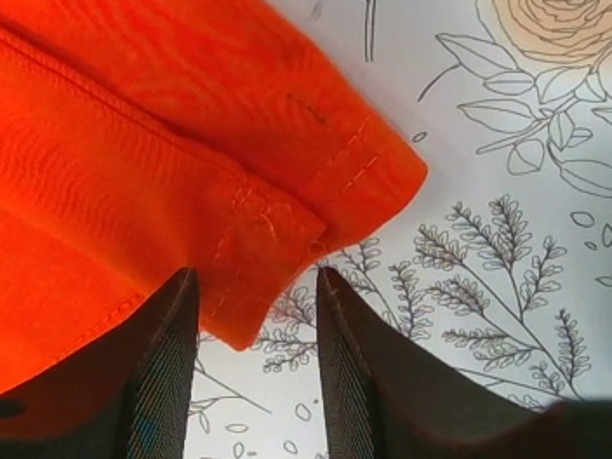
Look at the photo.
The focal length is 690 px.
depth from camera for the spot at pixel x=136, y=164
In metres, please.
0.144
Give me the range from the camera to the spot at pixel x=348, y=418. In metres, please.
0.092
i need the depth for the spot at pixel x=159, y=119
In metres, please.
0.144
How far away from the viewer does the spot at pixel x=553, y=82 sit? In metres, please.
0.154
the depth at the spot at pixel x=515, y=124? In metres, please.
0.159
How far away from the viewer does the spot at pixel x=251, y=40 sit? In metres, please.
0.139
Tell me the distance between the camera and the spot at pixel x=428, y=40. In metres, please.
0.148
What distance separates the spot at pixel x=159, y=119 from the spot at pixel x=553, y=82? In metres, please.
0.087
